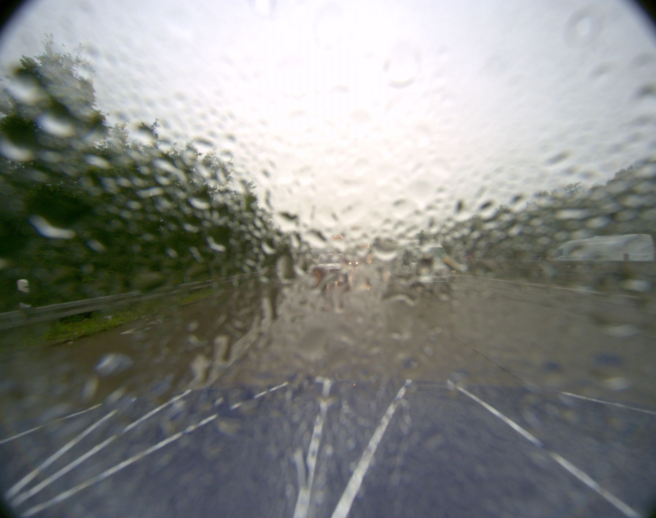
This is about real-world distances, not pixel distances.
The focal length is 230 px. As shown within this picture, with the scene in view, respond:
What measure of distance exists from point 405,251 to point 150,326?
11.6m

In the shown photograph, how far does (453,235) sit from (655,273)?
69.6 metres

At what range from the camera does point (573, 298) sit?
8488 mm

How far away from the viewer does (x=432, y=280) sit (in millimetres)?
11790

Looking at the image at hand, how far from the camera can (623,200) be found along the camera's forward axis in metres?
30.6

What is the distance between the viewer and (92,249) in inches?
401

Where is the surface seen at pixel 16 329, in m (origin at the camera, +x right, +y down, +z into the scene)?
(-5.89, 1.33, 4.47)

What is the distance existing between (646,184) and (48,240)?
53.3 meters

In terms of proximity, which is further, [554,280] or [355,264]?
[355,264]

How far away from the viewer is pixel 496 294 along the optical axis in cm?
1002

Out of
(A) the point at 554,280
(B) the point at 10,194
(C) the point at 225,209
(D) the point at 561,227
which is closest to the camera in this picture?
(B) the point at 10,194

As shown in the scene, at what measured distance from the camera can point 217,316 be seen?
7.25 meters

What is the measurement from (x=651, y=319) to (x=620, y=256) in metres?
16.3

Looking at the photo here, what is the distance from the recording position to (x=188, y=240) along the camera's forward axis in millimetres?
14979

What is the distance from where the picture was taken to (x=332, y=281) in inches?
530

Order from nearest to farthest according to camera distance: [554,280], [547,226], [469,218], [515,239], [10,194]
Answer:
[10,194], [554,280], [547,226], [515,239], [469,218]

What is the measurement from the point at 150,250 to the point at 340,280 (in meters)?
10.7

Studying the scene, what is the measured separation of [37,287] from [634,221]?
177 feet

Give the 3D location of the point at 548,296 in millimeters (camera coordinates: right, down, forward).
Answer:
(8609, 1479, 9087)

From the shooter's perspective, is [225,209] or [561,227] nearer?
[225,209]

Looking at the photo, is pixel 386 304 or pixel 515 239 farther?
pixel 515 239

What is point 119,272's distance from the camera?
10.7m

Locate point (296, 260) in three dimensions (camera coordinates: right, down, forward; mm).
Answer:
(-8536, 430, 62313)
